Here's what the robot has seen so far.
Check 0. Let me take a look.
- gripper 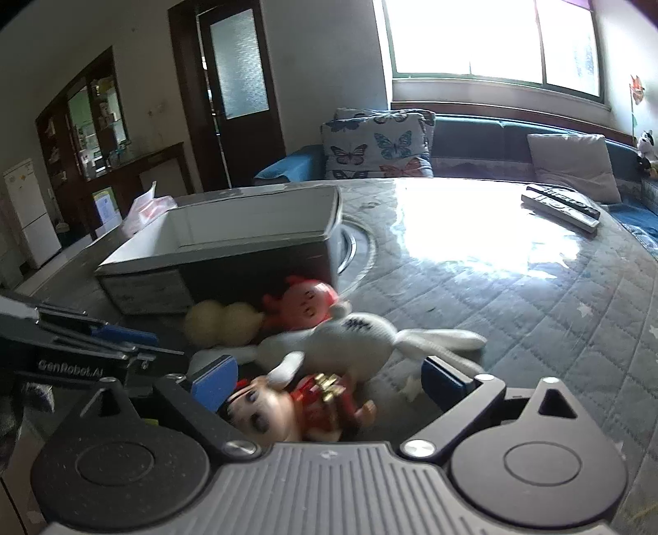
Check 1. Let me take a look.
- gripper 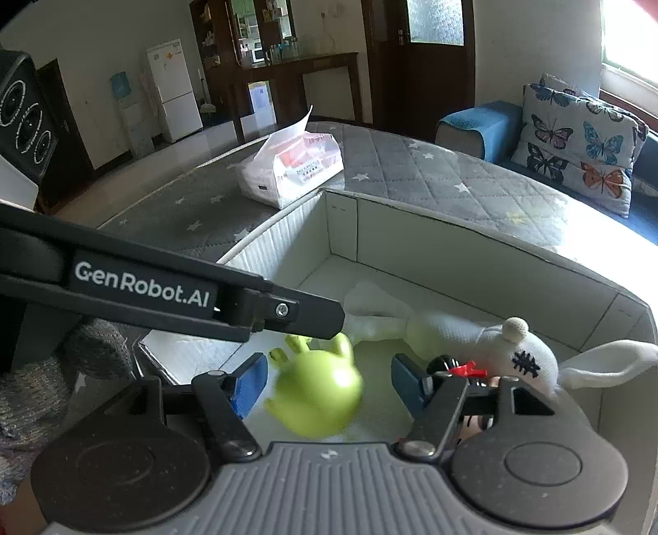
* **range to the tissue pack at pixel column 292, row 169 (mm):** 352
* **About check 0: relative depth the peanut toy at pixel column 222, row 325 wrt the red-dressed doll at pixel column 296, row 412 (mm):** 85
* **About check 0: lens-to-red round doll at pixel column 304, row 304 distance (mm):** 234
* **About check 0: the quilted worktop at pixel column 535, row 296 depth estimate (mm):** 259
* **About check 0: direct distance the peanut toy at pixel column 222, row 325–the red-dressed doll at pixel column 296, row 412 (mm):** 116
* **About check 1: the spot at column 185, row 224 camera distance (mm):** 380
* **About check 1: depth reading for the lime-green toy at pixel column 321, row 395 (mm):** 139
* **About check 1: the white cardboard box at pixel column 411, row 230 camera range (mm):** 218
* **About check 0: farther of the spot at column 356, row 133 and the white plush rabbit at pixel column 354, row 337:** spot at column 356, row 133
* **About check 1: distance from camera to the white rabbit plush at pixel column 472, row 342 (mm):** 160
